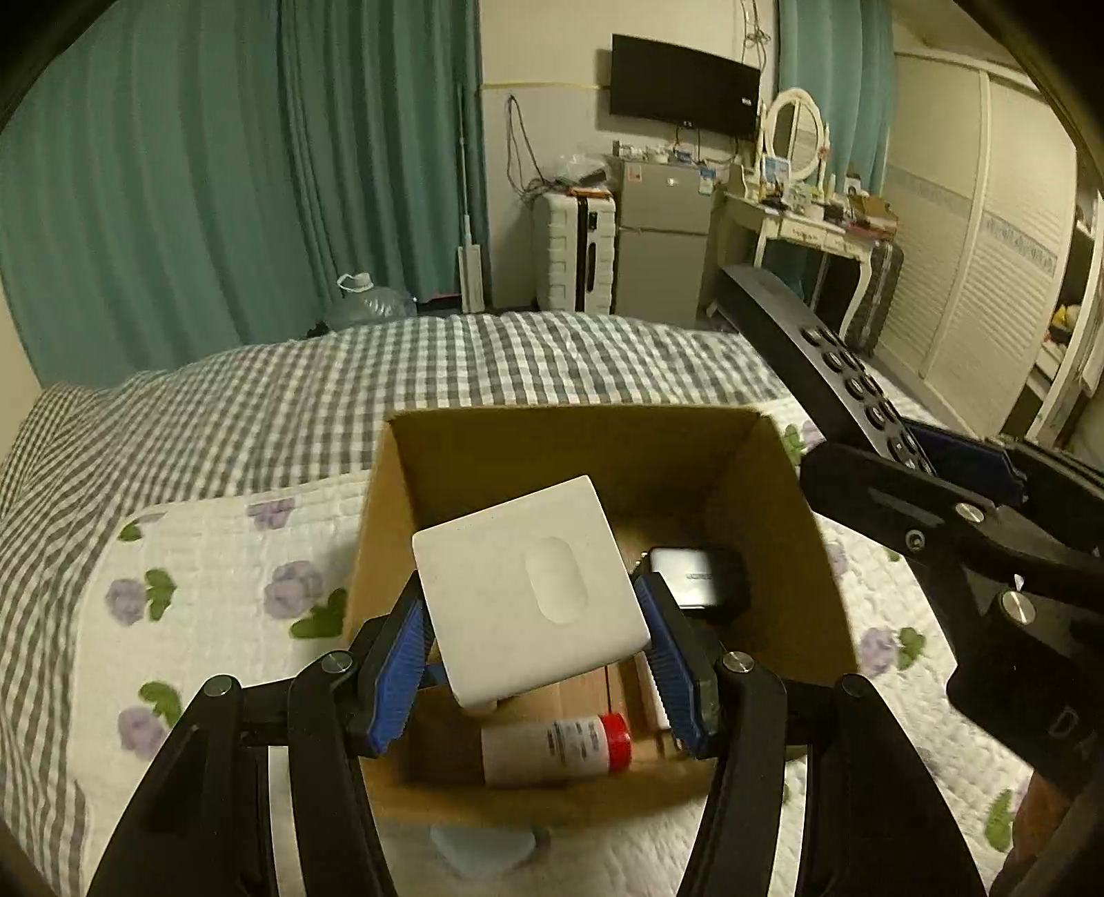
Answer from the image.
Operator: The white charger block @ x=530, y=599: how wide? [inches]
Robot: about 1.8 inches
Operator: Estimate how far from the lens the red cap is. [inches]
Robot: about 7.3 inches
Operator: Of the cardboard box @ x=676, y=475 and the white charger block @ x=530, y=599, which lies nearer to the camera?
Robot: the white charger block
